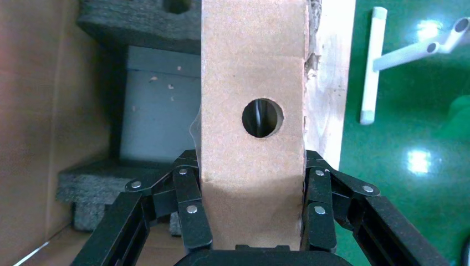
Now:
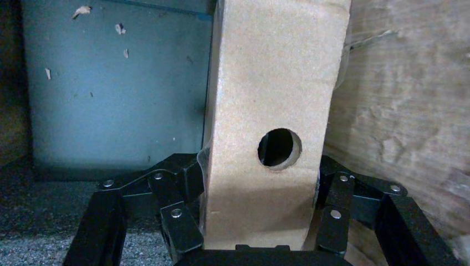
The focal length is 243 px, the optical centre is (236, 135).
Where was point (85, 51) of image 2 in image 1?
[152, 97]
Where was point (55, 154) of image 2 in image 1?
[130, 151]
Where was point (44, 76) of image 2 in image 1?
[131, 109]
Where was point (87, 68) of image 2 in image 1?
[153, 105]
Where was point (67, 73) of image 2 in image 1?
[143, 108]
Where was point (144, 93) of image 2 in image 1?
[180, 119]
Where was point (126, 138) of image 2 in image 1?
[168, 144]
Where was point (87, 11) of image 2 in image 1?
[156, 78]
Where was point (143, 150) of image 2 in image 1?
[177, 151]
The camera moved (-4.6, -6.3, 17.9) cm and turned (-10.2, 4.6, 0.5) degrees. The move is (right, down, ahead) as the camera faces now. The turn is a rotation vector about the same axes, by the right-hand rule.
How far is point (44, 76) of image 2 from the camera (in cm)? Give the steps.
Match in image 1: (131, 109)
Lens distortion: small
Without the rotation = (131, 109) rotated by (10.2, -4.6, -0.5) degrees = (102, 63)
Shift in x = 102 - 44 = 58 px
Pixels from centre = 102 - 236 = -134 px
Depth = (focal length * move right - pixels from centre * move ahead) / shift = (243 * (-4.6) - (-134) * 17.9) / 58 = (-1117.8 - (-2398.6)) / 58 = 1280.8 / 58 = 22.1 cm
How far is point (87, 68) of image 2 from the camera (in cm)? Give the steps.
Match in image 1: (153, 105)
Lens distortion: small
Without the rotation = (153, 105) rotated by (10.2, -4.6, -0.5) degrees = (126, 59)
Shift in x = 126 - 87 = 39 px
Pixels from centre = 126 - 236 = -110 px
Depth = (focal length * move right - pixels from centre * move ahead) / shift = (243 * (-4.6) - (-110) * 17.9) / 39 = (-1117.8 - (-1969)) / 39 = 851.2 / 39 = 21.8 cm
